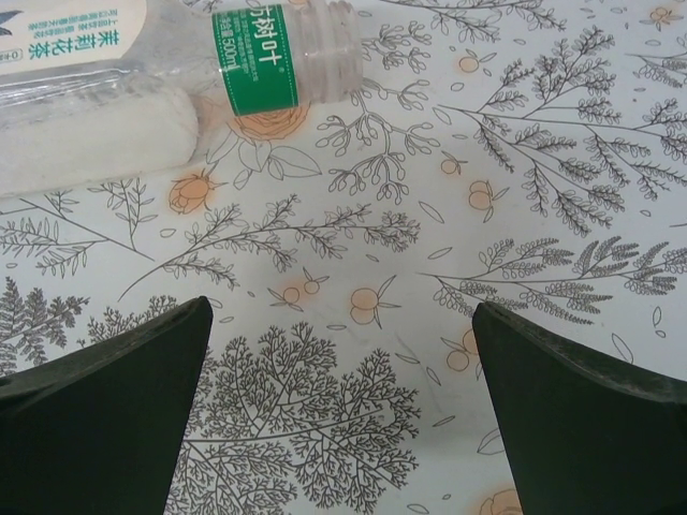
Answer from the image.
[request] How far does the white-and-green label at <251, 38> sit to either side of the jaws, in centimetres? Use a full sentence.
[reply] Centering the tool tip on the white-and-green label at <251, 38> calls for a sideways translation of 3.4 cm to the left.
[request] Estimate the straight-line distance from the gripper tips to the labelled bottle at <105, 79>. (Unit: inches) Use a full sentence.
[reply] The gap between the jaw tips and the labelled bottle at <105, 79> is about 4.5 in.
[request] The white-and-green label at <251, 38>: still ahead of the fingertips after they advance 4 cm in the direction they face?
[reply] Yes
